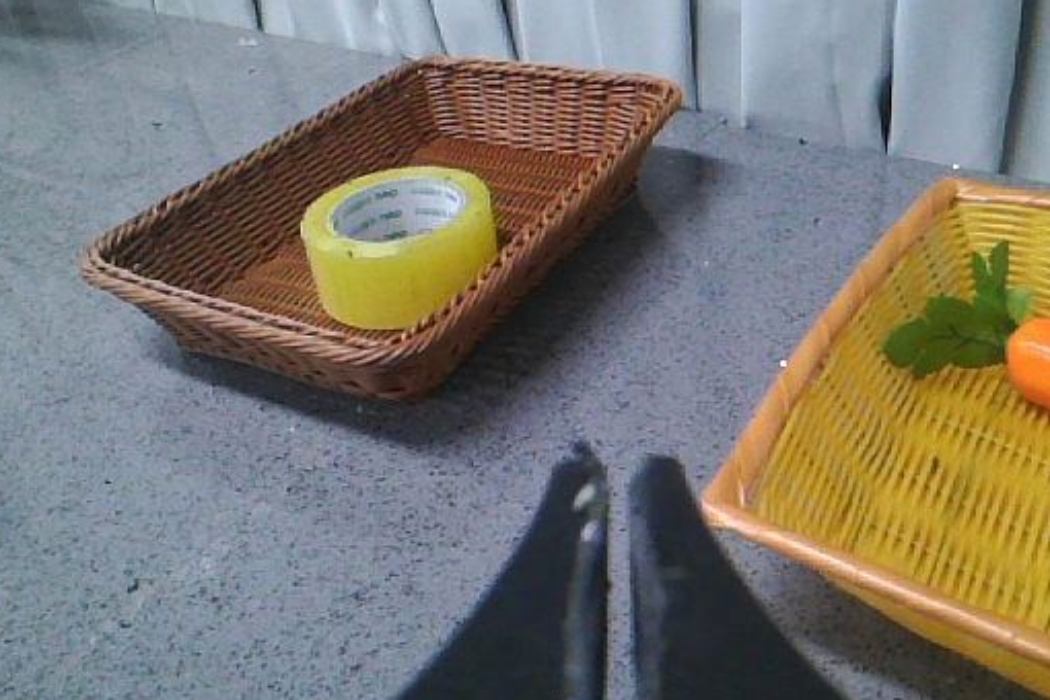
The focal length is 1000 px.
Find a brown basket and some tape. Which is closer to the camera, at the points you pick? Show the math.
Brown basket: at (211, 262), depth: about 63.6 cm
Tape: at (383, 283), depth: about 55.7 cm
Depths: 55.7 < 63.6
Answer: tape
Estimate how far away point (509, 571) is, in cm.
8.7
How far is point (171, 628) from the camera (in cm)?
42.5
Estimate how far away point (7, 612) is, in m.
0.441
